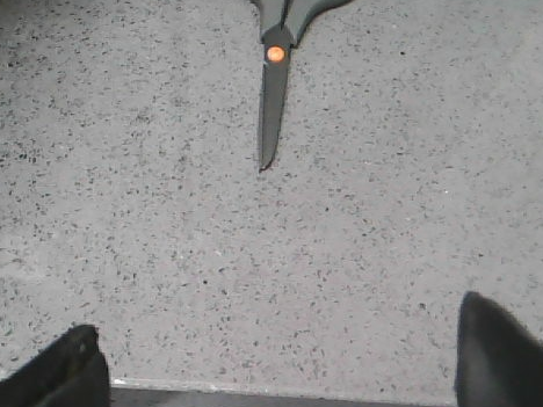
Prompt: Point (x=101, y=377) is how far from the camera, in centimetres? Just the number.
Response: 10.9

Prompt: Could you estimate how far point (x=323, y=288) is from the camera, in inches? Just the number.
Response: 10.7

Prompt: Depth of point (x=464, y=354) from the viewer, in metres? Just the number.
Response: 0.111

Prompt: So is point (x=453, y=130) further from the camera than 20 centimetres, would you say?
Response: yes

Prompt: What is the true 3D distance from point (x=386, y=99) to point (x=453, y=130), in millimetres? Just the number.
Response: 43

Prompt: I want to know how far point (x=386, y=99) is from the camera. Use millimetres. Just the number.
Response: 341

